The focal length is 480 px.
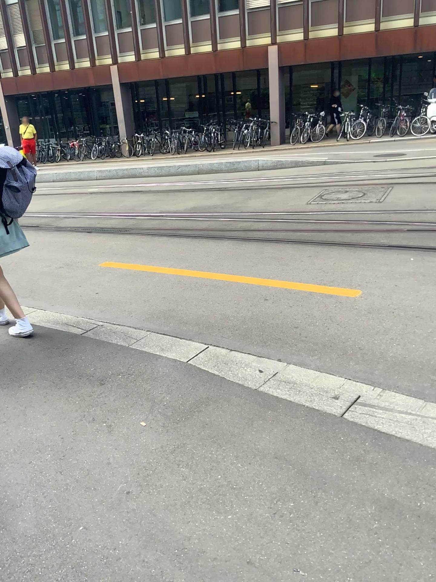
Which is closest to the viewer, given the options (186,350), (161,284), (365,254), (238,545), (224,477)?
(238,545)

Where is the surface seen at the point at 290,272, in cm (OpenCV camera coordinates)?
(71, -11, 466)

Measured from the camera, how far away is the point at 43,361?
3.11 metres

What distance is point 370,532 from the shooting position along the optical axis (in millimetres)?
1700

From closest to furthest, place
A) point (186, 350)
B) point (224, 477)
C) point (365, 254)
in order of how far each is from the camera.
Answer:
point (224, 477) < point (186, 350) < point (365, 254)

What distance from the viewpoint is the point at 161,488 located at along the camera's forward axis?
6.44ft

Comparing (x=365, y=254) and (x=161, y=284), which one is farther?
(x=365, y=254)

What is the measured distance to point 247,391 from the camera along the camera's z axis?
8.69 ft

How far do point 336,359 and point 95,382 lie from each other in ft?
4.76

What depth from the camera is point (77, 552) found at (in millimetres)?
1688

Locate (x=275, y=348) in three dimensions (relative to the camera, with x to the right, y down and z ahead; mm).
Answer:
(381, 416, 3182)

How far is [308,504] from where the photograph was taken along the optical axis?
1.84 m

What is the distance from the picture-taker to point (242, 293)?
421cm

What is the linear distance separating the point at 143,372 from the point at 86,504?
3.35 ft

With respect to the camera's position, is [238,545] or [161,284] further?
[161,284]

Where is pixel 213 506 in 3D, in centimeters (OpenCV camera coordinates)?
(-1, 85, 185)

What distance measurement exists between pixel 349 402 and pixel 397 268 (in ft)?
7.52

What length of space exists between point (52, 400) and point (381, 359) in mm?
1924

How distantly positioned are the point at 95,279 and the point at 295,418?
3.16 meters

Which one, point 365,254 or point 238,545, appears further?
point 365,254

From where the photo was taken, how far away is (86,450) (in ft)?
7.27

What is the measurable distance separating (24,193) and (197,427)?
2059 millimetres

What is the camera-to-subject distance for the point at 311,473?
200cm
